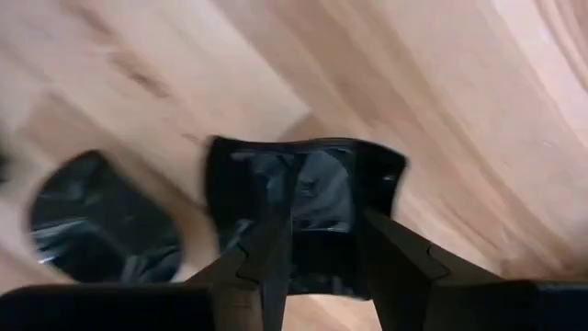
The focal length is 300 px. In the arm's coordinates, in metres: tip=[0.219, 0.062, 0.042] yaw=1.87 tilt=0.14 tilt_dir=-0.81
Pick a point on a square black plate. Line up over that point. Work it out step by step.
Square black plate: pixel (321, 199)
Where the gripper would land: (331, 170)
Gap right in the image ≈ -0.005 m
Gap up in the image ≈ -0.015 m
Image right, in the arm's axes = (cos(yaw), sin(yaw)) = (cos(1.87), sin(1.87)) = (-0.295, 0.956)
Image up, in the arm's axes = (-sin(yaw), cos(yaw)) = (-0.956, -0.295)
Move = gap right × image right + gap up × image up = -0.005 × (-0.295, 0.956) + (-0.015) × (-0.956, -0.295) = (0.016, 0.000) m
New position = tip + move = (0.219, 0.062) + (0.016, 0.000) = (0.235, 0.062) m
Length of the move = √(0.016² + 0.000²) = 0.016 m
Lined up already (within 0.02 m)? 0.016 < 0.02, so yes
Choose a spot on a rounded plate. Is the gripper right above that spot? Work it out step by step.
Rounded plate: pixel (96, 229)
Where the gripper would land: (331, 170)
Gap right in the image ≈ -0.132 m
Gap up in the image ≈ -0.042 m
Image right, in the arm's axes = (cos(yaw), sin(yaw)) = (cos(1.87), sin(1.87)) = (-0.295, 0.956)
Image up, in the arm's axes = (-sin(yaw), cos(yaw)) = (-0.956, -0.295)
Move = gap right × image right + gap up × image up = -0.132 × (-0.295, 0.956) + (-0.042) × (-0.956, -0.295) = (0.079, -0.114) m
New position = tip + move = (0.219, 0.062) + (0.079, -0.114) = (0.298, -0.052) m
Length of the move = √(0.079² + (-0.114)²) = 0.139 m
Lined up (within 0.02 m)? 0.139 ≥ 0.02, so no
